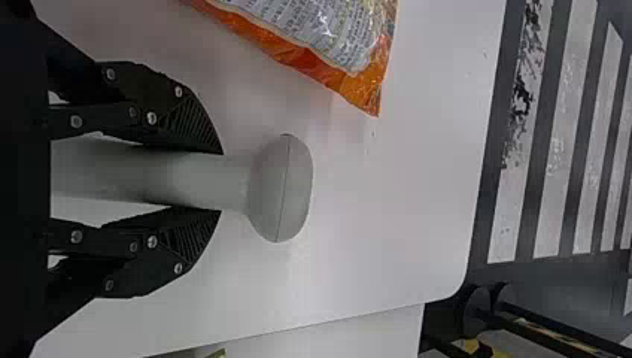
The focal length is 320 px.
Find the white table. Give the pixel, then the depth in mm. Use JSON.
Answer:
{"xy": [388, 202], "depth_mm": 337}

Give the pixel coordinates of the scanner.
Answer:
(277, 190)

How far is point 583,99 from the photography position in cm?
285.3

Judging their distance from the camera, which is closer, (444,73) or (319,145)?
(319,145)

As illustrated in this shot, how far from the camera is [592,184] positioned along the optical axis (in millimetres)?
3223

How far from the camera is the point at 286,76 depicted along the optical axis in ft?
0.83

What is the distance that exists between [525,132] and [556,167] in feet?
2.30

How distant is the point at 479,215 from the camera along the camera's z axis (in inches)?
76.66

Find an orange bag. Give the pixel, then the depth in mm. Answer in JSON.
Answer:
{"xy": [358, 85], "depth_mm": 245}

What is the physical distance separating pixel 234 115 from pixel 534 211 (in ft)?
9.13

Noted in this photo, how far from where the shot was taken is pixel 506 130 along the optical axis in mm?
2047

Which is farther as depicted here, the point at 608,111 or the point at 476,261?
the point at 608,111

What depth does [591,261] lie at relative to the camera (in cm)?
346.4

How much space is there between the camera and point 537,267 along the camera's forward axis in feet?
8.48

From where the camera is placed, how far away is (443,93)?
37.4 centimetres

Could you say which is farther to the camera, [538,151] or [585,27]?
[585,27]

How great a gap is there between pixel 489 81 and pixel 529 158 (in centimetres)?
225.5

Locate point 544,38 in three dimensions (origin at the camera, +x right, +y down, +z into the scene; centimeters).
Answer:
(157.8, -98.5, 226.3)

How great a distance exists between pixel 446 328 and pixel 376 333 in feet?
5.72

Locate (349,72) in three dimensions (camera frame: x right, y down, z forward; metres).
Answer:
(0.020, -0.076, 0.232)
